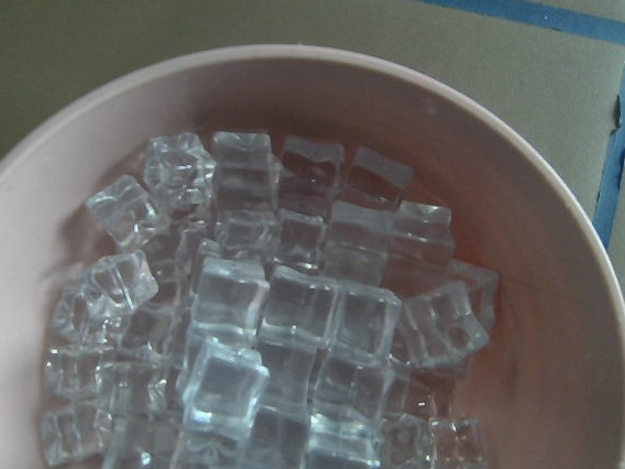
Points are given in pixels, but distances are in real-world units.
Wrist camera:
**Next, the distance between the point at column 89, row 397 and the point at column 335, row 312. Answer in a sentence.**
The vector from the point at column 89, row 397 to the point at column 335, row 312 has a length of 3.7 inches.

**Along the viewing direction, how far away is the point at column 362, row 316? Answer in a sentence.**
By my estimate, the point at column 362, row 316 is 7.1 inches from the camera.

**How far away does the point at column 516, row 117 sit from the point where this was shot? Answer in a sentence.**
The range from the camera to the point at column 516, row 117 is 9.4 inches.

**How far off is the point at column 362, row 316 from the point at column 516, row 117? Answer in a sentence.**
Measured point to point, the point at column 516, row 117 and the point at column 362, row 316 are 5.0 inches apart.

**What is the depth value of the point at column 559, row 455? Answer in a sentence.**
From where the picture was taken, the point at column 559, row 455 is about 6.6 inches away.

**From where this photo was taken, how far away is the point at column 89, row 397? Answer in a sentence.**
From the lens, the point at column 89, row 397 is about 7.1 inches away.

